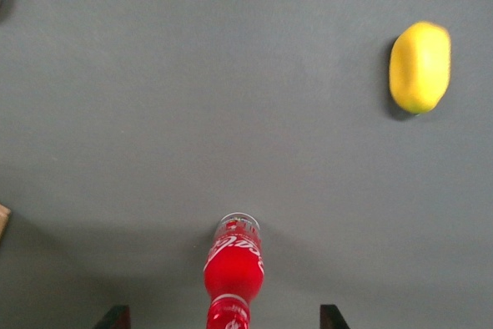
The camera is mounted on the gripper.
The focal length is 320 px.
Suppose the bottle @ (234, 265) gets towed away from the yellow lemon. Which side of the bottle @ (234, 265) is at the front, left or right?
1) left
2) right
Answer:
1)
If the bottle @ (234, 265) were pushed toward the left edge of the photo, would it get horizontally farther from the yellow lemon?
1) no
2) yes
Answer:
2)
